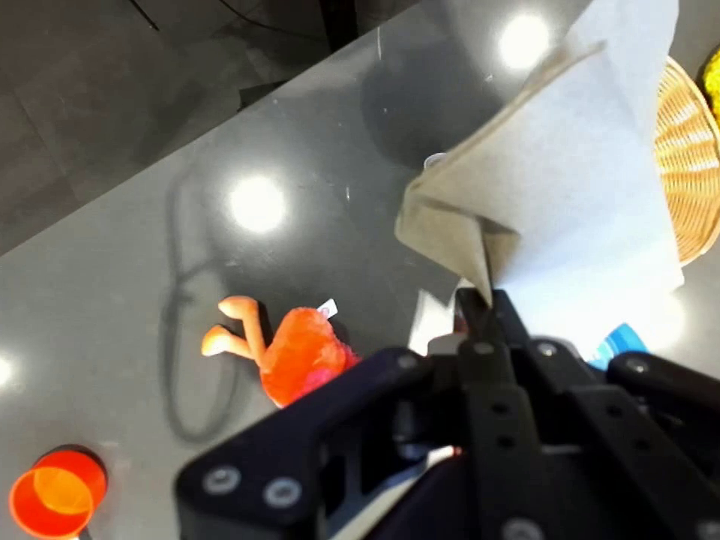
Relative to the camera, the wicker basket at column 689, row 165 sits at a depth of 52 cm.
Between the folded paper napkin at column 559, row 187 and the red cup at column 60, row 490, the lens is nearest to the folded paper napkin.
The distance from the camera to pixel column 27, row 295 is 58 cm.
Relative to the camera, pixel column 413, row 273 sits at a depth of 56 cm.
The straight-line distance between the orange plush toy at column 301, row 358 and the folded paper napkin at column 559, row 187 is 37 cm.
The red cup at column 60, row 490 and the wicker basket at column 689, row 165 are 69 cm apart.
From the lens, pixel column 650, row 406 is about 11 cm away.
